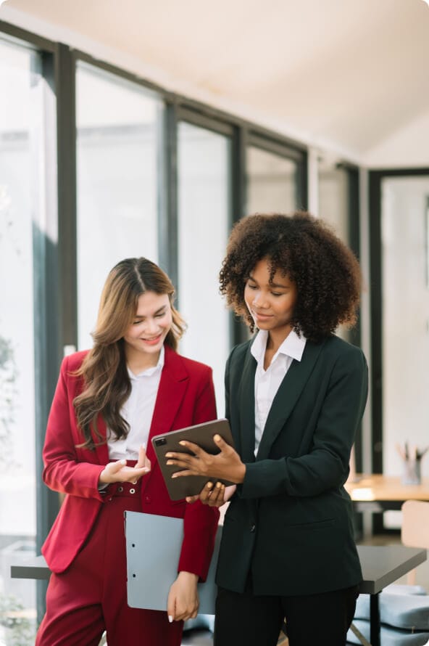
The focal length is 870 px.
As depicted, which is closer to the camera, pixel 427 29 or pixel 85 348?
pixel 85 348

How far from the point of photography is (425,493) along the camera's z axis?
4531 mm

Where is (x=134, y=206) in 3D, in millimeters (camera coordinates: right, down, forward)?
(-378, -549, 4094)

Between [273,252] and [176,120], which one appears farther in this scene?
[176,120]

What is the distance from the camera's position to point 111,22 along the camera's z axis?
11.5 ft

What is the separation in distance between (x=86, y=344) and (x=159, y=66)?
138cm

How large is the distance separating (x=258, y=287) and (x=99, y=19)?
1.85 m

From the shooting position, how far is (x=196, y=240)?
15.5 feet

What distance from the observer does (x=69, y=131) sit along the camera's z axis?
11.2 feet

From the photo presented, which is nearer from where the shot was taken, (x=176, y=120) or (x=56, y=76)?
(x=56, y=76)

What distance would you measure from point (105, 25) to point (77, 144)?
1.59 ft

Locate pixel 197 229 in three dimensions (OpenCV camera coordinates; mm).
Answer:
(-93, -512, 4734)

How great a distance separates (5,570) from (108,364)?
1.38m

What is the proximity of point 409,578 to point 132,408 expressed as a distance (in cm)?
220

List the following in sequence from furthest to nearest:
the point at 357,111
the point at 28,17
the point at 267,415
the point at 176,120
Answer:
the point at 357,111
the point at 176,120
the point at 28,17
the point at 267,415

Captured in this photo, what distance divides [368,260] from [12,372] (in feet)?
13.4

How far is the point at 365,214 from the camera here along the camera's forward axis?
269 inches

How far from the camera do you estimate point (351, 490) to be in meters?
4.70

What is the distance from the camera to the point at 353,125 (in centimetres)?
607

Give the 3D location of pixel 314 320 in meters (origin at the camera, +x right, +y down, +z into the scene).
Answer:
(0.24, -0.01, 2.06)

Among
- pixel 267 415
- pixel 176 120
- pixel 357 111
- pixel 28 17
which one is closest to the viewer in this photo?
pixel 267 415

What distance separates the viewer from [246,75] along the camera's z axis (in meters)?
4.55

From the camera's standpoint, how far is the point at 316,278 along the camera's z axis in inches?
80.2
